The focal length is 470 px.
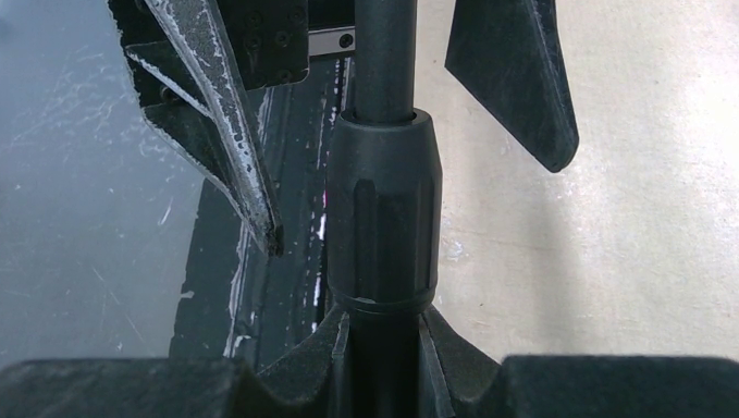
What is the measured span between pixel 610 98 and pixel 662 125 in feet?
0.118

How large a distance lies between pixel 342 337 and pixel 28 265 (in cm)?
43.9

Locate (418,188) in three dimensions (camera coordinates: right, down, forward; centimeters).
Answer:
(0.9, -0.4, 9.0)

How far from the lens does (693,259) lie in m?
0.246

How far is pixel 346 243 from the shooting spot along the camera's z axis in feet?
0.314

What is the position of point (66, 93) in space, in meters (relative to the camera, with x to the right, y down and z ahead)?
(-0.318, -0.122, 0.505)

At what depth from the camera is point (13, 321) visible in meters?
0.409

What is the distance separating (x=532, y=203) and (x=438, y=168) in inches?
8.46

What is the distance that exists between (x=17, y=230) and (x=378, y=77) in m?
0.493

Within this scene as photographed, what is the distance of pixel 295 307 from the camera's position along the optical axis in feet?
1.055

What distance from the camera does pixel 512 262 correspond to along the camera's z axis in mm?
282

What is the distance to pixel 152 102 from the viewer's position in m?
0.153

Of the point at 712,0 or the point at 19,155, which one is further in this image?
the point at 19,155

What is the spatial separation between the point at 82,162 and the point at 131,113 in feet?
0.211

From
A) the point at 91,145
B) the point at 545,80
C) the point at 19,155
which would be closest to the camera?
the point at 545,80

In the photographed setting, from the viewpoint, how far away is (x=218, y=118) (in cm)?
11.4

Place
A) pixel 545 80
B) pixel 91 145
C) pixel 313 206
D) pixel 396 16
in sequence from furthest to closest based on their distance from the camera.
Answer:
pixel 91 145
pixel 313 206
pixel 545 80
pixel 396 16

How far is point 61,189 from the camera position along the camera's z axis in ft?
1.475

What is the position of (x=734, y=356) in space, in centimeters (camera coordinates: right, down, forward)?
(18.1, 7.3, 22.5)

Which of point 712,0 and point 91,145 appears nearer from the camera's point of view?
point 712,0

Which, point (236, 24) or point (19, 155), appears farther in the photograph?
point (19, 155)

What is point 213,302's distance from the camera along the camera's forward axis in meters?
0.343

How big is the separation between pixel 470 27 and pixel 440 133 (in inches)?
6.36
